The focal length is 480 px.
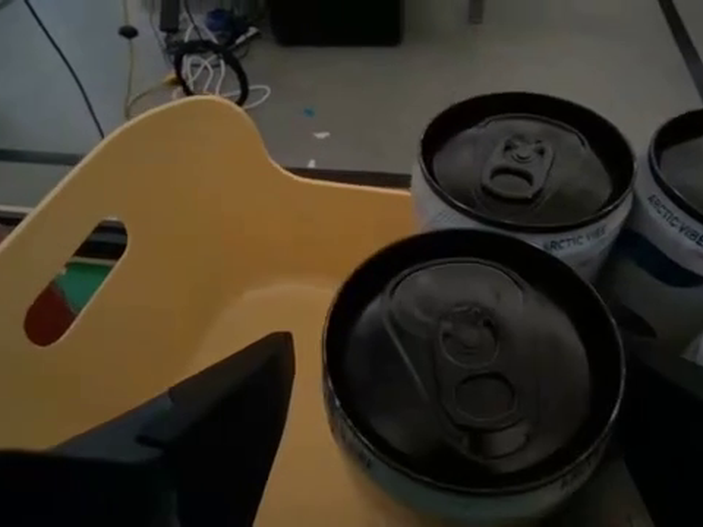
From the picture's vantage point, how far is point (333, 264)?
281 mm

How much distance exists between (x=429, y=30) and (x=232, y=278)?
2.352 m

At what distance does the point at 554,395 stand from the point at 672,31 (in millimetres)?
2699

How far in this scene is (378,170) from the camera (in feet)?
5.497

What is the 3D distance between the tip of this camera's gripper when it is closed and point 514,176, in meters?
0.047

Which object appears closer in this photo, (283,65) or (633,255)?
(633,255)

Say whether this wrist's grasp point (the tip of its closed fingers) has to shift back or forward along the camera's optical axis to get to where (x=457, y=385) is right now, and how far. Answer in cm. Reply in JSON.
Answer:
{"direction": "back", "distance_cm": 2.5}

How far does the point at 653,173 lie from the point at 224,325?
23.3 cm

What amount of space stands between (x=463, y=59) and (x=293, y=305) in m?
2.101

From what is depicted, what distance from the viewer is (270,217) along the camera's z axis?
266 mm

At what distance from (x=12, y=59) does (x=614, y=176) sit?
3160 mm

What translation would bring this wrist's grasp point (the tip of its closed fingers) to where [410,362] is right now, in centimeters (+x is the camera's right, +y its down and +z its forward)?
(-0.8, -0.1, -2.1)

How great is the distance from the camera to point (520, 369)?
84 millimetres

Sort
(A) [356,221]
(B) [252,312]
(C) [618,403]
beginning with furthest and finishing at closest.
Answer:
(B) [252,312] → (A) [356,221] → (C) [618,403]

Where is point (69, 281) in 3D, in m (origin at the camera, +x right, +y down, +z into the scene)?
(-0.185, 0.012, 0.329)

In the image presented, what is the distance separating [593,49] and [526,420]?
244.9cm

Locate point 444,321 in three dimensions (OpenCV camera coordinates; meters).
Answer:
(0.018, 0.011, 0.091)

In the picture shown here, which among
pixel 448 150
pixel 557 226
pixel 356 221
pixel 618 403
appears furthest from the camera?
pixel 356 221

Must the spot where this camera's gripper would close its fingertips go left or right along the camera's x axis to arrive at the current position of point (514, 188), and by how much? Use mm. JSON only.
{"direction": "right", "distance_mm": 20}

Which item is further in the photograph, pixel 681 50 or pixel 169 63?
pixel 169 63

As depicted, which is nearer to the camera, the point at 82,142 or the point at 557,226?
the point at 557,226

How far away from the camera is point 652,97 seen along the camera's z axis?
5.869 ft

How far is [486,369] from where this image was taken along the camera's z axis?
84mm

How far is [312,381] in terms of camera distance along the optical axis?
26.0cm

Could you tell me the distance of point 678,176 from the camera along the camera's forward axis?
0.109 meters

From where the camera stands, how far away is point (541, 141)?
0.400ft

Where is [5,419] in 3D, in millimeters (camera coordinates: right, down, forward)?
(-117, 53, 170)
